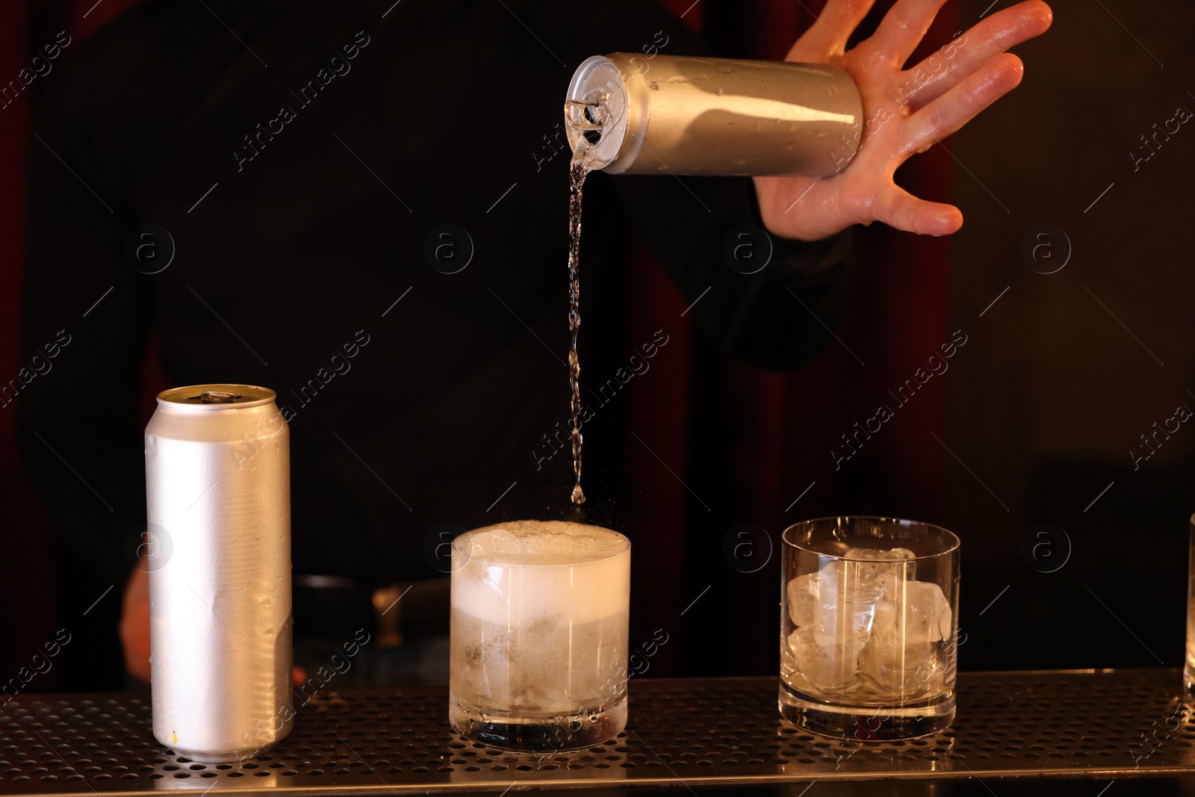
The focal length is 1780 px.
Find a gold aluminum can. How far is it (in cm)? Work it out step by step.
Position in the image: (712, 115)
Endpoints: (565, 107), (860, 122)
Size in the image = √((860 - 565)² + (122 - 107)²) = 295 px
True size ≈ 13.7 cm
Distance = focal length × true size / size in the image = 1780 × 13.7 / 295 = 82.7 cm
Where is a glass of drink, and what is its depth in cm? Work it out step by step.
Position in the image: (539, 633)
Endpoints: (532, 748), (547, 523)
Size in the image = √((547 - 532)² + (748 - 523)²) = 225 px
True size ≈ 10.3 cm
Distance = focal length × true size / size in the image = 1780 × 10.3 / 225 = 81.5 cm
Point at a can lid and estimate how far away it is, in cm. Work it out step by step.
Position in the image: (218, 396)
Endpoints: (158, 397), (276, 396)
Size in the image = √((276 - 158)² + (397 - 396)²) = 118 px
True size ≈ 5.3 cm
Distance = focal length × true size / size in the image = 1780 × 5.3 / 118 = 79.9 cm
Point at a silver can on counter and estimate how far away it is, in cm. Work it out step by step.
Position in the image: (221, 571)
Endpoints: (218, 385), (221, 758)
Size in the image = √((221 - 218)² + (758 - 385)²) = 373 px
True size ≈ 16.8 cm
Distance = focal length × true size / size in the image = 1780 × 16.8 / 373 = 80.2 cm
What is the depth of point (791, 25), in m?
0.971
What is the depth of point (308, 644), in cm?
100.3
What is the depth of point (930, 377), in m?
1.019
